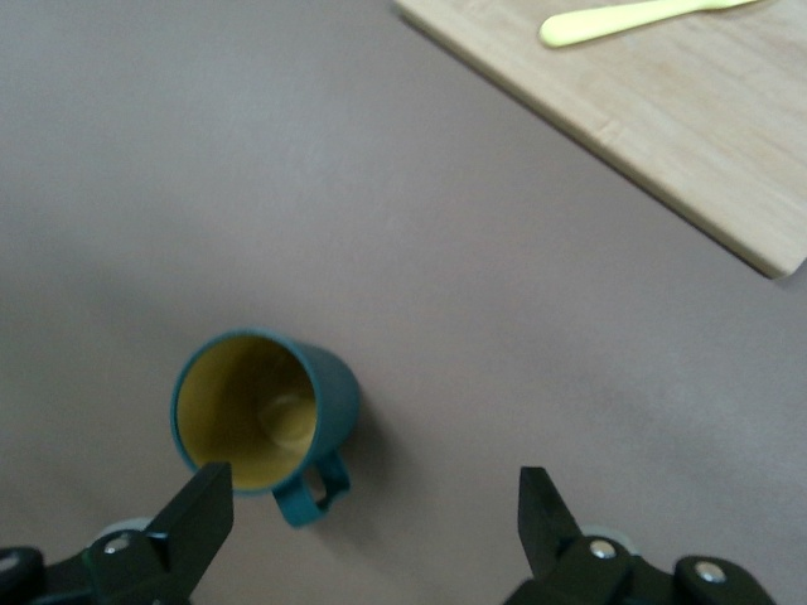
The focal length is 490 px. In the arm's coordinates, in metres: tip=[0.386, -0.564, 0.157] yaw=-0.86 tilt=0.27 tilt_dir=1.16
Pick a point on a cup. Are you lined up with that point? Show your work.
Cup: at (265, 402)
Going straight down, the gripper lands at: (423, 438)
Gap right in the picture ~ -0.110 m
Gap up in the picture ~ 0.026 m
Picture right, in the arm's axes = (cos(yaw), sin(yaw)) = (cos(-0.86), sin(-0.86)) = (0.652, -0.758)
Picture up, in the arm's axes = (-sin(yaw), cos(yaw)) = (0.758, 0.652)
Move = gap right * picture right + gap up * picture up = -0.110 * (0.652, -0.758) + 0.026 * (0.758, 0.652) = (-0.052, 0.100) m
New position = tip + move = (0.386, -0.564) + (-0.052, 0.100) = (0.334, -0.464) m
Length of the move = sqrt((-0.052)**2 + 0.100**2) = 0.113 m
Lined up (within 0.02 m)? 0.113 >= 0.02, so no
